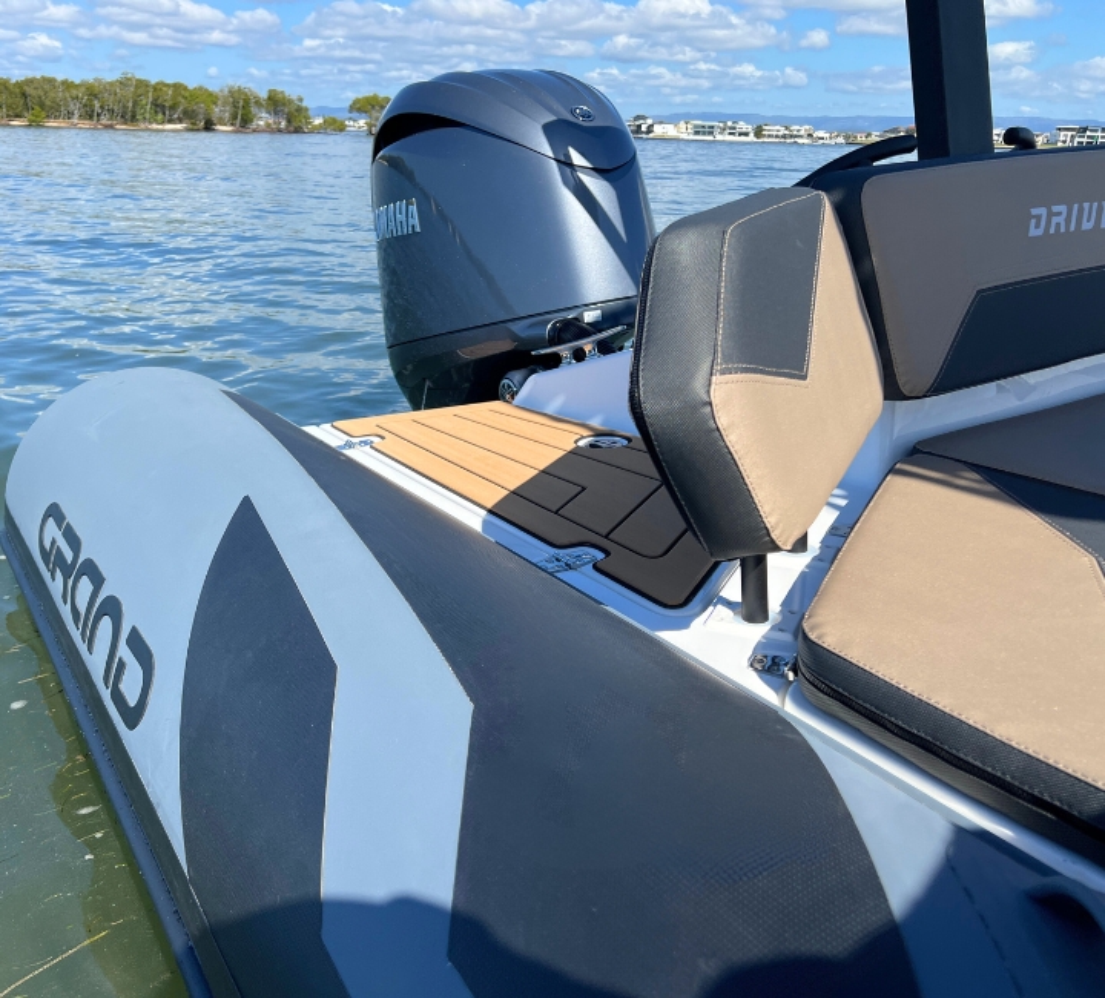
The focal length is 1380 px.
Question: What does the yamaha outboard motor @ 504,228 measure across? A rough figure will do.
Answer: 2 feet

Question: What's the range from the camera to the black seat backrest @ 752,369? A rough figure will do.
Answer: 5 feet

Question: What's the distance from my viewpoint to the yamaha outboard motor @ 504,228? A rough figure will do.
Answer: 10 feet

